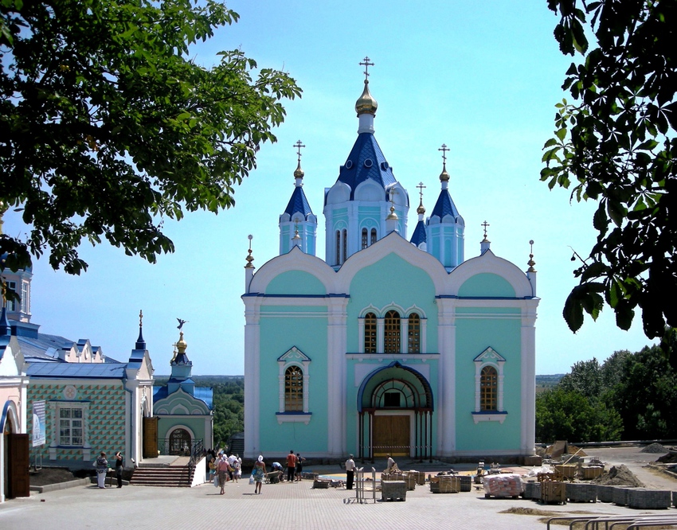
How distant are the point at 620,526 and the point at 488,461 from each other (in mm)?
12592

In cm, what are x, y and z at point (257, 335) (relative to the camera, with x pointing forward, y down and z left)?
(2662, 224, 257)

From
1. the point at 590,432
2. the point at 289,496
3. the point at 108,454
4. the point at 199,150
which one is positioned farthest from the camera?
the point at 590,432

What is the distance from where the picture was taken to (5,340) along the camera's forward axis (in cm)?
1878

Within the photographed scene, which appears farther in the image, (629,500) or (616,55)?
(629,500)

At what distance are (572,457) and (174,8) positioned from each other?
22.1 meters

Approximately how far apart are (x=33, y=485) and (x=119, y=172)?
539 inches

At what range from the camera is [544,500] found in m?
17.7

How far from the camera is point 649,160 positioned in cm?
551

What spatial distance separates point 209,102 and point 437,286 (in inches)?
749

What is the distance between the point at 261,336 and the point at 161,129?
60.4ft

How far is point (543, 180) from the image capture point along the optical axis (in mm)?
6344

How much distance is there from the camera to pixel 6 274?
31.9 meters

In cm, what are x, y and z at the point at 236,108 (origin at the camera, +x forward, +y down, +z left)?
(923, -173, 112)

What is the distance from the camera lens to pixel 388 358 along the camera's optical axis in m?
26.8

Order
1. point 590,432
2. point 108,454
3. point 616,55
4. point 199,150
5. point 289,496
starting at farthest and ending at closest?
point 590,432 → point 108,454 → point 289,496 → point 199,150 → point 616,55

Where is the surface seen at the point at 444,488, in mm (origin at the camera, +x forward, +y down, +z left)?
(20062, 5361, -2532)

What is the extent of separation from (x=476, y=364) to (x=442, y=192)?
352 inches

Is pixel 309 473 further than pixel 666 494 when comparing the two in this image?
Yes

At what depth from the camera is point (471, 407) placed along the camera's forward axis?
2695 centimetres

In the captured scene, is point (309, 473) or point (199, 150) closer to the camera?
point (199, 150)

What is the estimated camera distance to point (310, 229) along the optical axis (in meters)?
33.0

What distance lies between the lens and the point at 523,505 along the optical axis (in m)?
17.5
